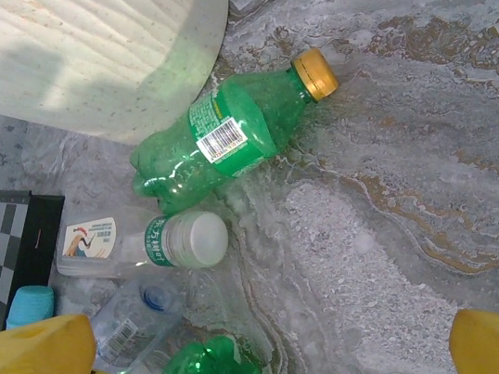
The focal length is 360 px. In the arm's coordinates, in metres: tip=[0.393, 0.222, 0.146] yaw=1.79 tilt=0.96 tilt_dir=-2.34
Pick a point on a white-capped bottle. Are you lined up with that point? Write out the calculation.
White-capped bottle: at (104, 243)
Spot straight below the gripper: (422, 316)
Gap right in the picture: about -0.210 m
Gap up in the picture: about 0.055 m
Picture right, in the arm's axes = (cos(yaw), sin(yaw)) = (cos(1.79), sin(1.79)) = (-0.217, 0.976)
Picture up, in the arm's axes = (-sin(yaw), cos(yaw)) = (-0.976, -0.217)
Move = gap right * picture right + gap up * picture up = -0.210 * (-0.217, 0.976) + 0.055 * (-0.976, -0.217) = (-0.008, -0.217) m
Goal = tip + move = (0.393, 0.222) + (-0.008, -0.217) = (0.385, 0.005) m
Distance to move = sqrt((-0.008)^2 + (-0.217)^2) = 0.217 m
Lined up (within 0.02 m)? 0.217 >= 0.02, so no
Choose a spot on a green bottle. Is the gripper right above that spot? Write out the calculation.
Green bottle: at (242, 123)
Spot straight below the gripper: (422, 316)
Gap right in the picture: about -0.076 m
Gap up in the picture: about 0.115 m
Picture right, in the arm's axes = (cos(yaw), sin(yaw)) = (cos(1.79), sin(1.79)) = (-0.217, 0.976)
Picture up, in the arm's axes = (-sin(yaw), cos(yaw)) = (-0.976, -0.217)
Move = gap right * picture right + gap up * picture up = -0.076 * (-0.217, 0.976) + 0.115 * (-0.976, -0.217) = (-0.096, -0.099) m
Goal = tip + move = (0.393, 0.222) + (-0.096, -0.099) = (0.297, 0.123) m
Distance to move = sqrt((-0.096)^2 + (-0.099)^2) = 0.138 m
Lined up (within 0.02 m)? 0.138 >= 0.02, so no
